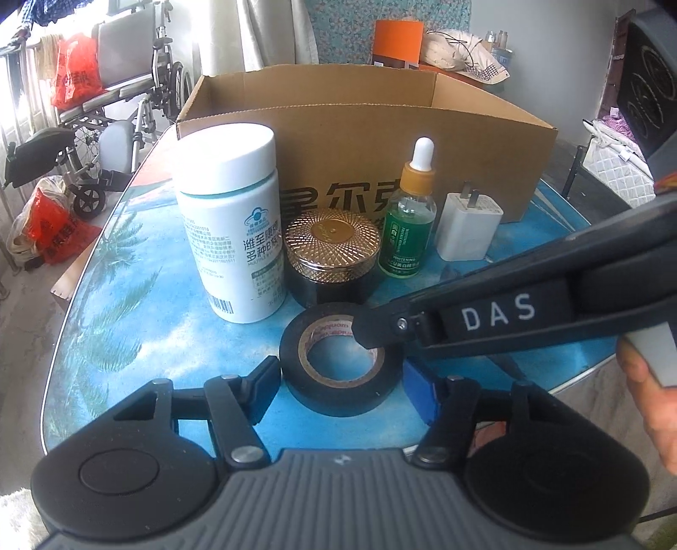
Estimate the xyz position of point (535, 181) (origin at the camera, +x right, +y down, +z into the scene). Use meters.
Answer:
(0.194, -0.106, 0.258)

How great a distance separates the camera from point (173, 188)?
0.30 meters

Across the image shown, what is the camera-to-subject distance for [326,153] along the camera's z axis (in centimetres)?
18.0

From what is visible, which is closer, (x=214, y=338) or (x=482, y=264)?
(x=214, y=338)

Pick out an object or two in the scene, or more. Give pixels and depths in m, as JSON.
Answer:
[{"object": "gold-lidded black jar", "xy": [332, 254], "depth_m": 0.171}, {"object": "white pill bottle", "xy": [231, 229], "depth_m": 0.136}, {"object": "wheelchair", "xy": [117, 144], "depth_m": 0.764}, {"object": "white charger", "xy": [468, 229], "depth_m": 0.220}, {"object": "black tape roll", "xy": [339, 364], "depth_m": 0.170}, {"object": "green dropper bottle", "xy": [413, 212], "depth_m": 0.187}]

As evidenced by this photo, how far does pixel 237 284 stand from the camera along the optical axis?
161 millimetres

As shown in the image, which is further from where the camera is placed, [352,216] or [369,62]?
[369,62]

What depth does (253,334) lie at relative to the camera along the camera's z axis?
18.4 cm

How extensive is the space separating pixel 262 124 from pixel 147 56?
165.5 centimetres

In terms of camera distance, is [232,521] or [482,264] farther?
[482,264]

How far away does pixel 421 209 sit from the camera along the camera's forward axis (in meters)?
0.19

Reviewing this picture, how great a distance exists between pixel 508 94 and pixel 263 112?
2783 millimetres

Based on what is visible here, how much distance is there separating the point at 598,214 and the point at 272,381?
6.800 ft

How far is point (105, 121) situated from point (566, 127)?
3.85m

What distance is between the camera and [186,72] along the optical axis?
116.9cm

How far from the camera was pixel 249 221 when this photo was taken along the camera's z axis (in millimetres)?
138

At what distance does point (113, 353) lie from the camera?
0.534 feet

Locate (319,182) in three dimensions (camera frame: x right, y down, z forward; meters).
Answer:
(-0.014, -0.068, 0.195)
